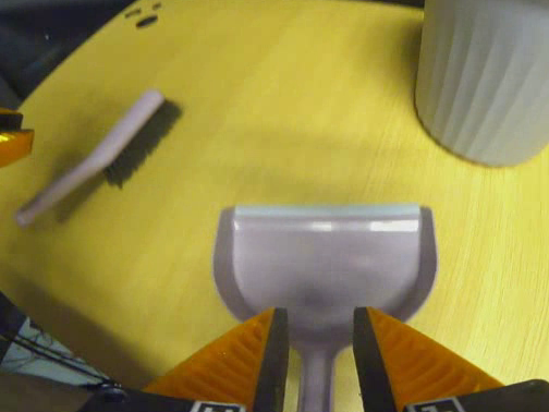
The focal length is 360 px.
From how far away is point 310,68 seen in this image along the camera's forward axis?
0.441 m

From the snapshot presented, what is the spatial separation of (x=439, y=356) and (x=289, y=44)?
50.4cm

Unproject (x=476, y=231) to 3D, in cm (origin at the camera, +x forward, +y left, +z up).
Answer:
(29.5, -19.2, -3.3)

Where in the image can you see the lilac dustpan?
[325,256]

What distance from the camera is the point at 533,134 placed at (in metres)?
0.257

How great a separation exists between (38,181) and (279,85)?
0.400m

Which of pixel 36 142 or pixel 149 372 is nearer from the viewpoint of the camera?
pixel 149 372

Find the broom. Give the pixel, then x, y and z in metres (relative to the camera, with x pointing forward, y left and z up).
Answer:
[95,158], at (0.350, 0.202, 0.053)

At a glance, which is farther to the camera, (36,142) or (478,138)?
(36,142)

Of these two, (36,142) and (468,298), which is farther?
(36,142)

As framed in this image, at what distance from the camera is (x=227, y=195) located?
1.195ft

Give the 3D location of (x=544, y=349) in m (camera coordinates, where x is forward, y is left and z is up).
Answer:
(0.223, -0.237, -0.162)

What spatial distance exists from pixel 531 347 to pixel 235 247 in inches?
11.68

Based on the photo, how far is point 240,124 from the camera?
1.342 feet

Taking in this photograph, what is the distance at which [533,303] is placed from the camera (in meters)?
0.247

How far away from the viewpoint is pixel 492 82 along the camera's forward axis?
0.762 feet

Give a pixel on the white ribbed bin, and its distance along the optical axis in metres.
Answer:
[510, 49], 0.193 metres

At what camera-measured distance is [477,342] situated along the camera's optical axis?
0.813 feet

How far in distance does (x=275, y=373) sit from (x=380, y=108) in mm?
364

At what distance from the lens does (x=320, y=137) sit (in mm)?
381
